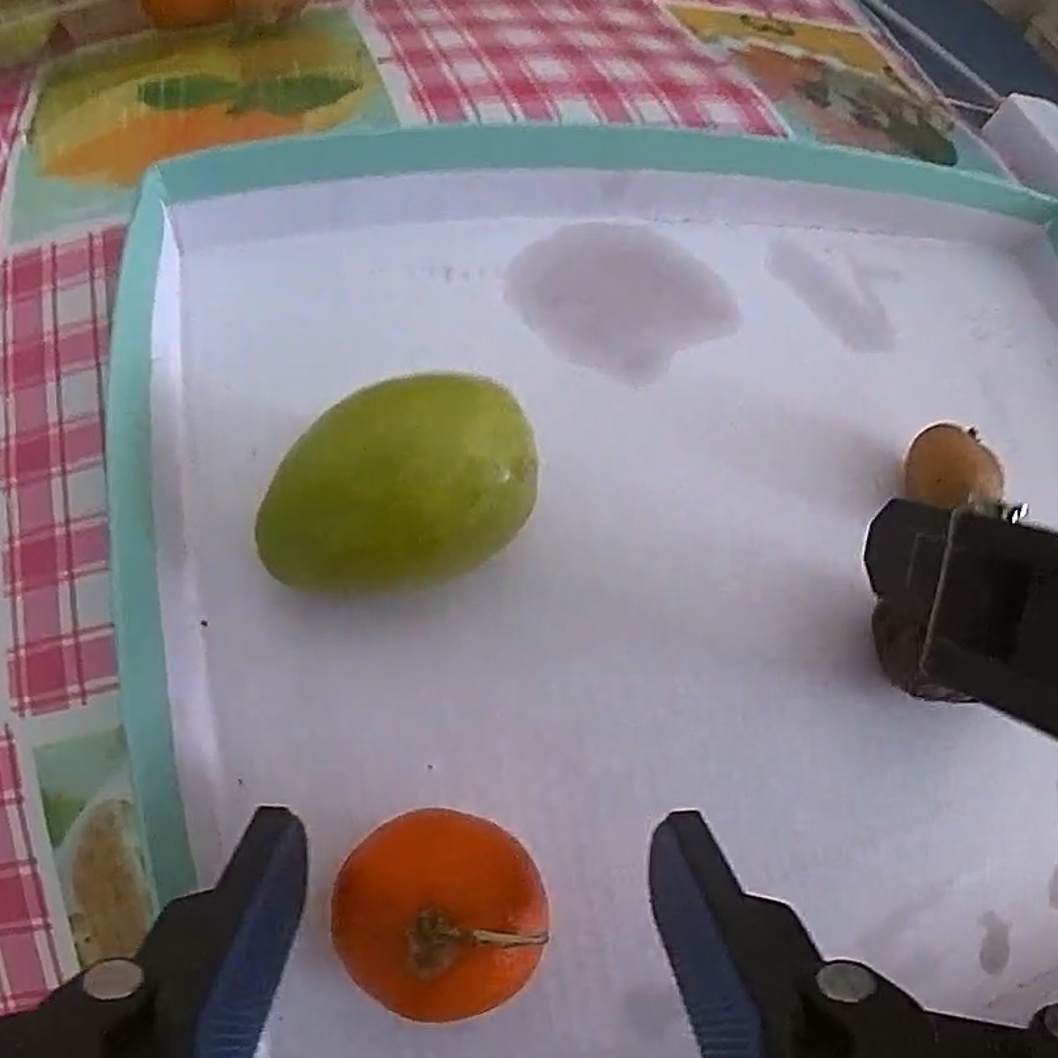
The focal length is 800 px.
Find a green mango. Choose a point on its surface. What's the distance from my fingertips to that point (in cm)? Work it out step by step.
Where the fingertips would meet: at (468, 821), depth ≈ 13.1 cm
Green mango: at (398, 480), depth ≈ 12.8 cm
Ahead = object depth − fingertip depth = 12.8 − 13.1 = -0.3 cm
Right of the fingertips ≈ -1.1 cm
Down from the fingertips ≈ -5.6 cm
Total distance = √(ahead² + right² + down²) = √((-0.3)² + (-1.1)² + (-5.6)²) = 5.7 cm
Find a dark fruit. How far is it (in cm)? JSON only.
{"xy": [903, 655], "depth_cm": 14.9}
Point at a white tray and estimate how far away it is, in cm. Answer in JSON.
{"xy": [717, 738], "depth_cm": 15.7}
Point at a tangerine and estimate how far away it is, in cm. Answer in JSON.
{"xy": [438, 913], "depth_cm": 11.3}
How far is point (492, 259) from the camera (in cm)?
18.4
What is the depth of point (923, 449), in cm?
16.6
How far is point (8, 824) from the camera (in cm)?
13.8
